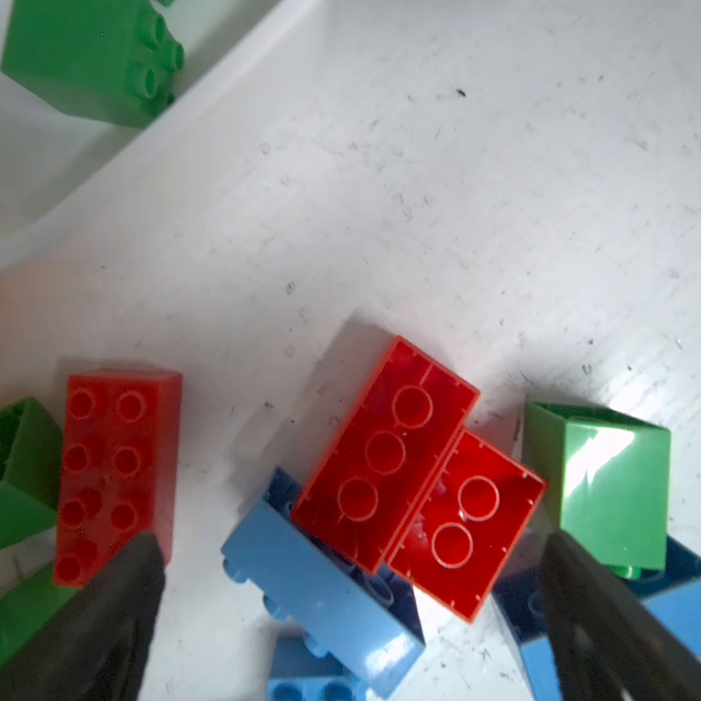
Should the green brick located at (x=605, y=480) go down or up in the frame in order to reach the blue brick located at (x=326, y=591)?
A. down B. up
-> A.
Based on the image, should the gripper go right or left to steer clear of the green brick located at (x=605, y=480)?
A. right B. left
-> B.
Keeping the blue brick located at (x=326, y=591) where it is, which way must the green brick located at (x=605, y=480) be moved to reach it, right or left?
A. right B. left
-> B.
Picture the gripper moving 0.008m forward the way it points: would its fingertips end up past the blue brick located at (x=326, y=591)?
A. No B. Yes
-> A.
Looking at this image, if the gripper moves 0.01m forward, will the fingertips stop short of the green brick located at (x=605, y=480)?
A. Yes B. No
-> A.
